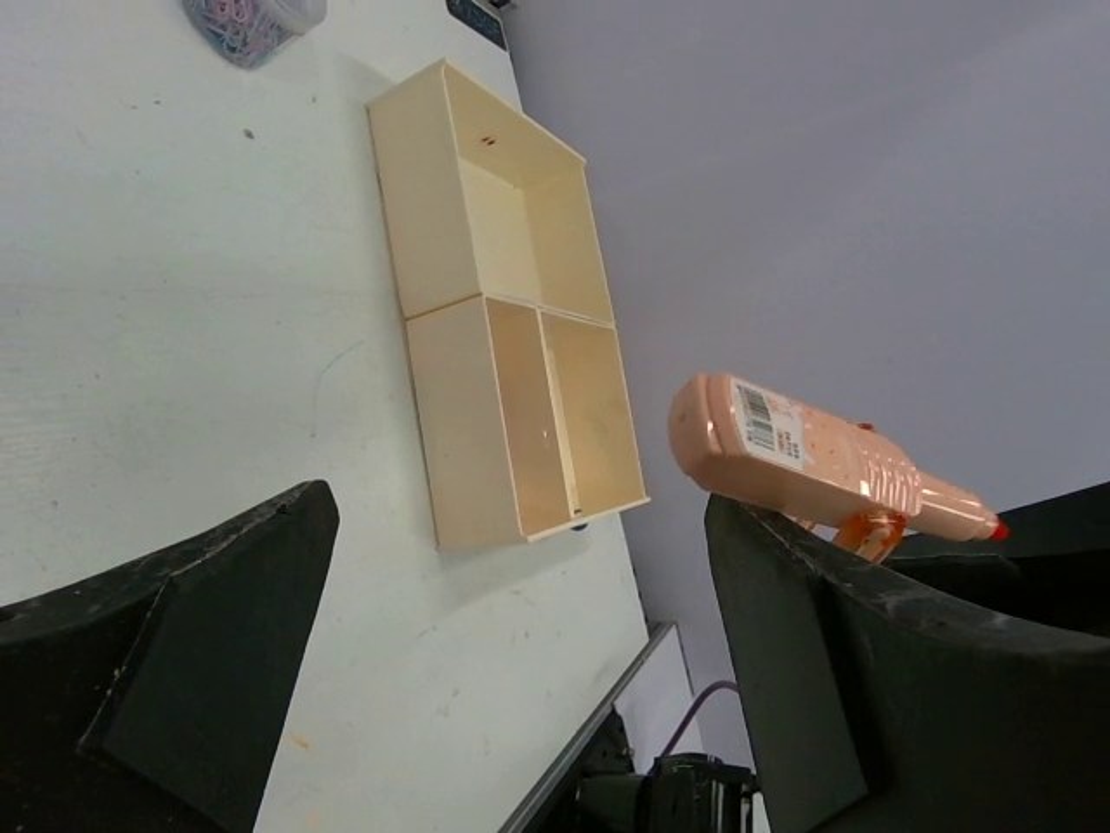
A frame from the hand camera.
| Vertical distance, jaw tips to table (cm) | 23.0 |
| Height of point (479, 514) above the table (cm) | 3.9 |
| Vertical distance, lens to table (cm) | 31.0 |
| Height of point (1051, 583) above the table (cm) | 33.2 |
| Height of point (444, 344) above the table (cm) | 3.4 |
